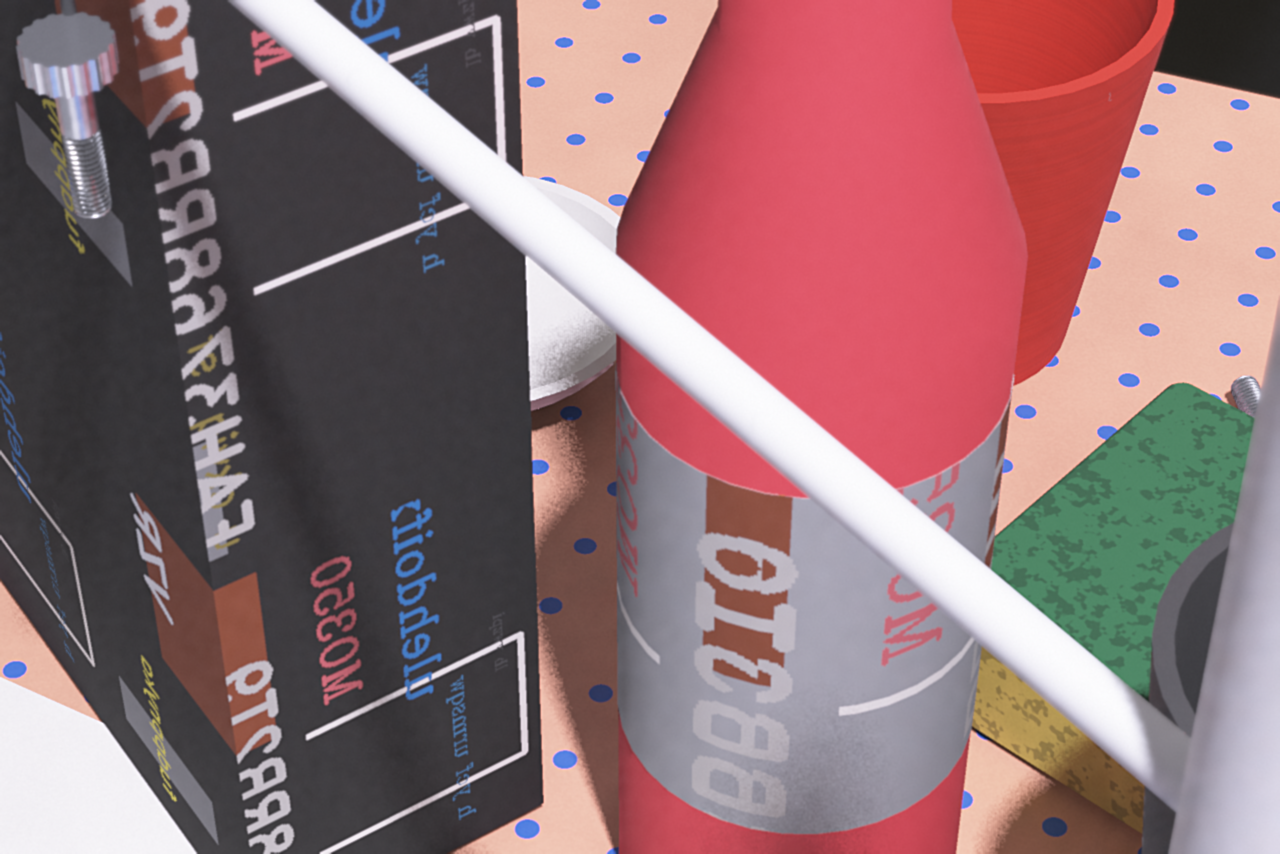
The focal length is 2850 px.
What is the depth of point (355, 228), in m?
0.405
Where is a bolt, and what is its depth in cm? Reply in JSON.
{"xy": [72, 78], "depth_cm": 34.8}
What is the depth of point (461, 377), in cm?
43.6
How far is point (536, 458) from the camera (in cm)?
58.4
